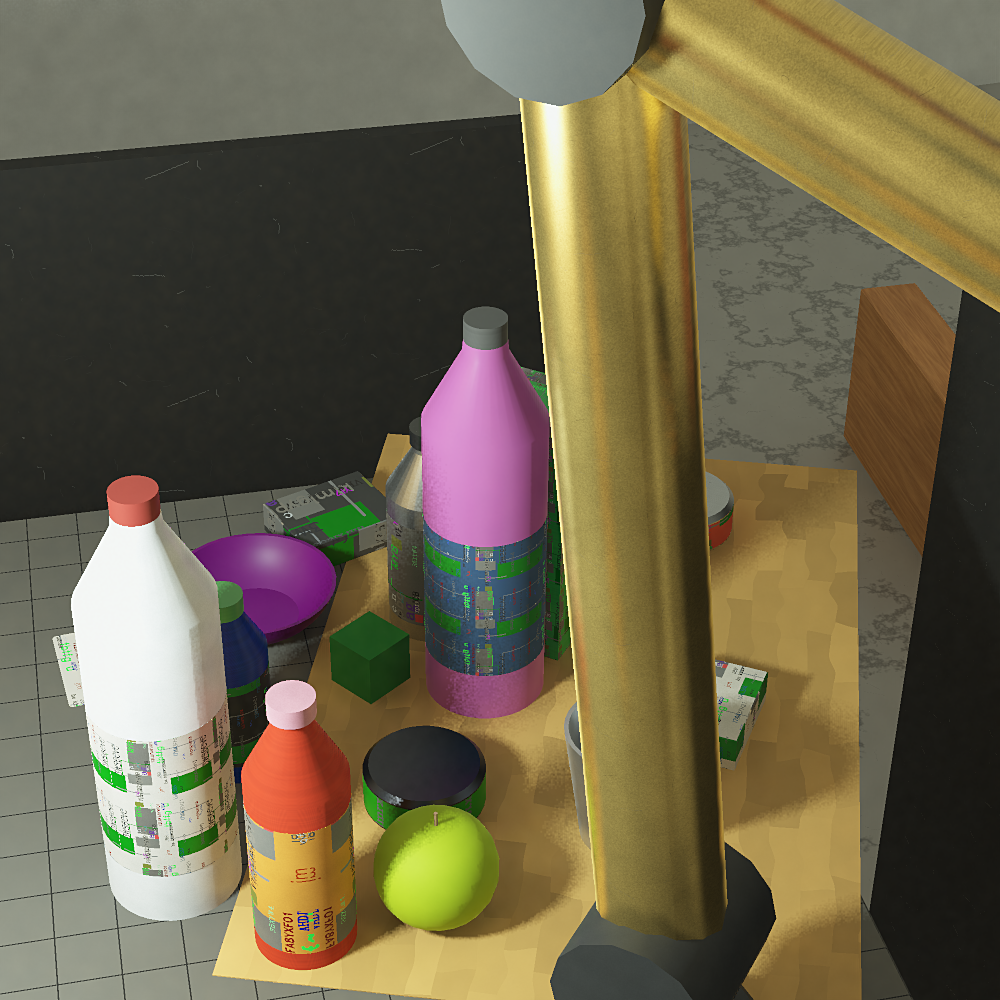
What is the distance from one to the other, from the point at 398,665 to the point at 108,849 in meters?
0.282

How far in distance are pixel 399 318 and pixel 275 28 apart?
2.189 meters

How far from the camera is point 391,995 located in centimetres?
132.5

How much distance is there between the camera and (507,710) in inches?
60.66

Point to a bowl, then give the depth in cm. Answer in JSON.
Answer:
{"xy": [273, 579], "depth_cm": 166.4}

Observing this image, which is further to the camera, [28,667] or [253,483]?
[253,483]

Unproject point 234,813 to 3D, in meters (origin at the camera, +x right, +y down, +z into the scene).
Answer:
(-0.173, 0.204, 1.373)

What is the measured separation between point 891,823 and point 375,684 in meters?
0.820

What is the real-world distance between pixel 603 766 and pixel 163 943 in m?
0.391

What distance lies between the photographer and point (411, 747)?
4.796 ft

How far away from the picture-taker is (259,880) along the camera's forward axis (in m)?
1.309

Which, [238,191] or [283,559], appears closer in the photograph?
[283,559]

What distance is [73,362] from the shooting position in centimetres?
189.6

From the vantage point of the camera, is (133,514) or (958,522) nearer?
(133,514)

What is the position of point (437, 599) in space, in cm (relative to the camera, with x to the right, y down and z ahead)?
(-4.4, 7.1, 149.7)

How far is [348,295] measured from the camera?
1919 millimetres

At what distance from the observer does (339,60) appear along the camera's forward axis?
4.061 meters

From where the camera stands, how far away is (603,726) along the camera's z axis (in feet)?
3.612

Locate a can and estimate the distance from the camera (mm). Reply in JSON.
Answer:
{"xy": [422, 773], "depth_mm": 1440}
